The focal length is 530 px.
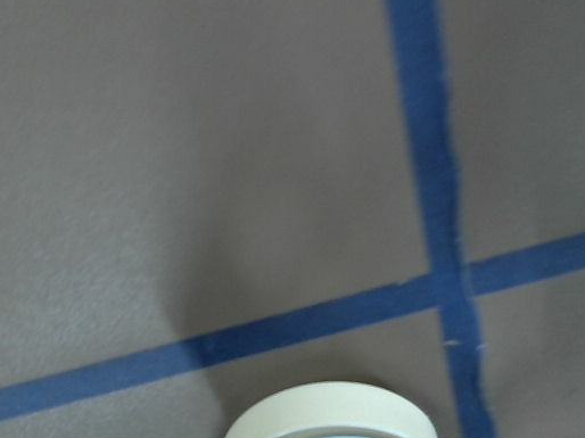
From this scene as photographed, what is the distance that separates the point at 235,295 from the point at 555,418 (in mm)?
100

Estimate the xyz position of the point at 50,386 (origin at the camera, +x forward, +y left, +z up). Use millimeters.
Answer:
(142, 65, -45)

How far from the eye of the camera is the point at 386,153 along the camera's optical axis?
0.391 feet

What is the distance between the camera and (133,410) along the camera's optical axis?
0.477 ft

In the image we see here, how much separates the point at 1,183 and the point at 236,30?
0.063 m

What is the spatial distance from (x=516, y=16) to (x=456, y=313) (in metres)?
0.071

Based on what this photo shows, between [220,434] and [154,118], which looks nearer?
[154,118]

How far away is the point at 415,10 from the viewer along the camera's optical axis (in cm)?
10.7

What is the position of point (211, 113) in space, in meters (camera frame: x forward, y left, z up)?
(0.114, 0.017, 0.023)

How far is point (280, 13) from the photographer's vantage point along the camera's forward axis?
0.106 m

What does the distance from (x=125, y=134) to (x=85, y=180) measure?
1.5 cm

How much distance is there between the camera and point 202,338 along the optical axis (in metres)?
0.137

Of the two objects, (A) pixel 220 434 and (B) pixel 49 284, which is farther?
(A) pixel 220 434

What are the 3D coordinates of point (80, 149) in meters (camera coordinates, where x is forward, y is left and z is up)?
(0.116, 0.047, 0.015)

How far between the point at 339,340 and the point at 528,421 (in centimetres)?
6.3

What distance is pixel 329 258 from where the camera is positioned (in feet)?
0.424

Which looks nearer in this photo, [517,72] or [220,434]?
[517,72]

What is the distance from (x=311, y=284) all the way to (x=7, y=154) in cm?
7.6

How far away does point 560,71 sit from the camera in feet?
0.369

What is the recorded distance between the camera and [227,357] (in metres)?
0.140

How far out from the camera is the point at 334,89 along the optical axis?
0.113 metres
